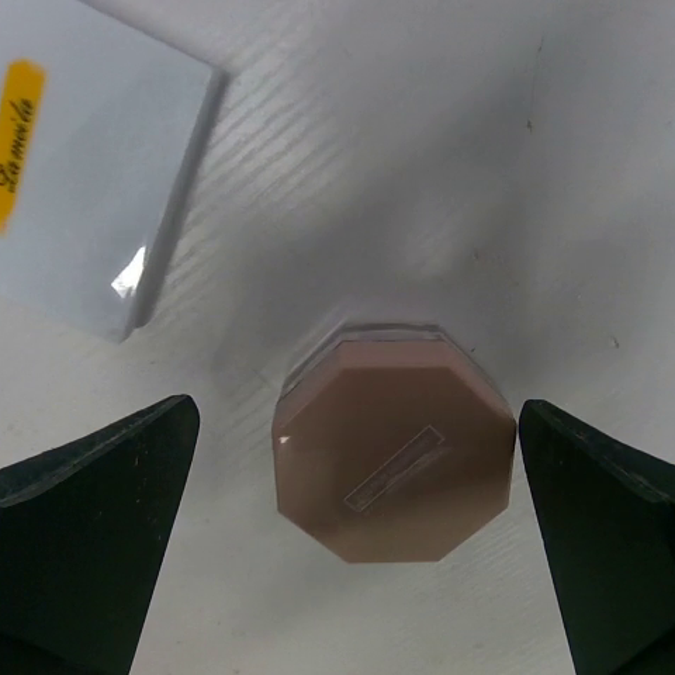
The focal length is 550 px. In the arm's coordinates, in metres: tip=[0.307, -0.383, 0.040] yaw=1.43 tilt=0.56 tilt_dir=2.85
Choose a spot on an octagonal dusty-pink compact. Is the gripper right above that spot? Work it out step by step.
Octagonal dusty-pink compact: at (397, 466)
Going straight down, the gripper lands at: (357, 408)
Offset right in the picture ≈ 0.010 m
Offset up in the picture ≈ -0.011 m
Picture right, in the arm's axes = (cos(yaw), sin(yaw)) = (cos(1.43), sin(1.43)) = (0.140, 0.990)
Picture up, in the arm's axes = (-sin(yaw), cos(yaw)) = (-0.990, 0.140)
Move = offset right * picture right + offset up * picture up = 0.010 * (0.140, 0.990) + (-0.011) * (-0.990, 0.140) = (0.012, 0.008) m
New position = tip + move = (0.307, -0.383) + (0.012, 0.008) = (0.319, -0.375) m
Distance to move = sqrt(0.012^2 + 0.008^2) = 0.014 m
Lined up (within 0.02 m)? 0.014 < 0.02, so yes
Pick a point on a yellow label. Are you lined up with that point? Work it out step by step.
Yellow label: at (13, 146)
Going straight down, the gripper lands at: (357, 408)
Offset right in the picture ≈ -0.080 m
Offset up in the picture ≈ 0.067 m
Picture right, in the arm's axes = (cos(yaw), sin(yaw)) = (cos(1.43), sin(1.43)) = (0.140, 0.990)
Picture up, in the arm's axes = (-sin(yaw), cos(yaw)) = (-0.990, 0.140)
Move = offset right * picture right + offset up * picture up = -0.080 * (0.140, 0.990) + 0.067 * (-0.990, 0.140) = (-0.078, -0.070) m
New position = tip + move = (0.307, -0.383) + (-0.078, -0.070) = (0.229, -0.453) m
Distance to move = sqrt((-0.078)^2 + (-0.070)^2) = 0.105 m
Lined up (within 0.02 m)? 0.105 >= 0.02, so no
